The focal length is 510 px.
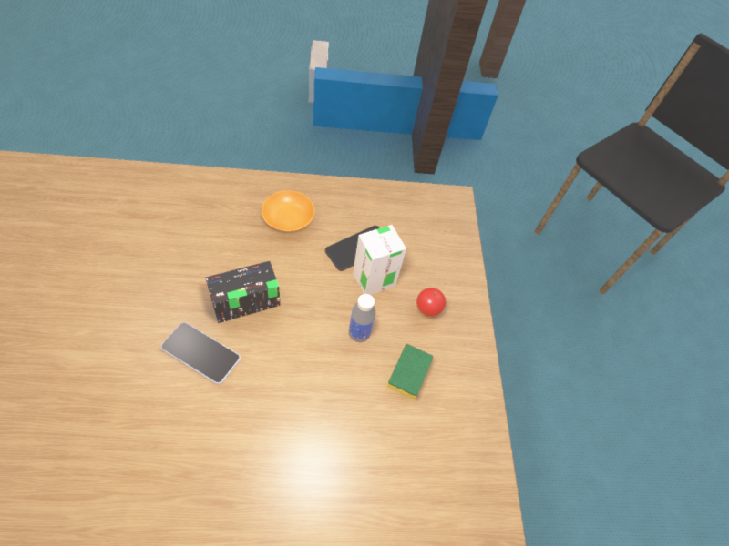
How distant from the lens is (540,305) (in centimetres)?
211.7

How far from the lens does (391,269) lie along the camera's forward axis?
1063 mm

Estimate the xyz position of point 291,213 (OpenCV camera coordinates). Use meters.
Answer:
(-0.174, -0.142, 1.215)

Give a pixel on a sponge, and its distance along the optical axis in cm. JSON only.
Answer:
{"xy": [410, 371], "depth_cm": 100.0}

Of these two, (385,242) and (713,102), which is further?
(713,102)

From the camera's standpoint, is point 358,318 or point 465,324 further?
point 465,324

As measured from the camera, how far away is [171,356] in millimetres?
990

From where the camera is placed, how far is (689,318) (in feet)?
7.074

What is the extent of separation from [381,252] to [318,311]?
19.4 cm

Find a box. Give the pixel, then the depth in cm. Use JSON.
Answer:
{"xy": [243, 291], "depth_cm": 99.8}

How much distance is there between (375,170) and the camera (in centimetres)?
244.5

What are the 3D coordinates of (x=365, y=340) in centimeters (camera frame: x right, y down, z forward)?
(0.3, 14.0, 105.4)

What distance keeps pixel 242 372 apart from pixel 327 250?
0.334 m

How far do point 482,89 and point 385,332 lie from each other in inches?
68.79

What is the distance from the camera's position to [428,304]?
1061 mm

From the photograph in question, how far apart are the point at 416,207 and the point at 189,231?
0.542 meters

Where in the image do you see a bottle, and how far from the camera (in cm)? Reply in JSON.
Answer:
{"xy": [362, 318], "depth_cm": 97.3}

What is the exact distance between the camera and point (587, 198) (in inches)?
97.55

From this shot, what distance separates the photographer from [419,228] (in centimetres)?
123.5

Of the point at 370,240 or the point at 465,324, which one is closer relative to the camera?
the point at 370,240

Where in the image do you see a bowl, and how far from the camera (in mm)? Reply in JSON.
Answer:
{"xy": [288, 210], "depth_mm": 1219}
